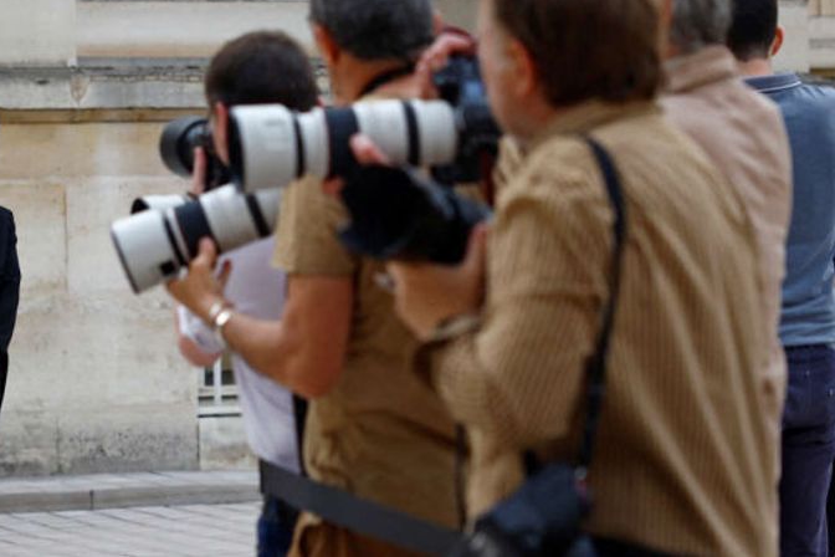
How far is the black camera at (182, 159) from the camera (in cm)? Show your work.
Opposite edges: (176, 119), (206, 190)
Actual size: about 15.0 cm
Size in pixels = sqrt((206 - 176)^2 + (190 - 119)^2) = 77 px
Focal length: about 2760 px
Distance = focal length * actual size / size in pixels = 2760 * 15.0 / 77 = 537.7 cm
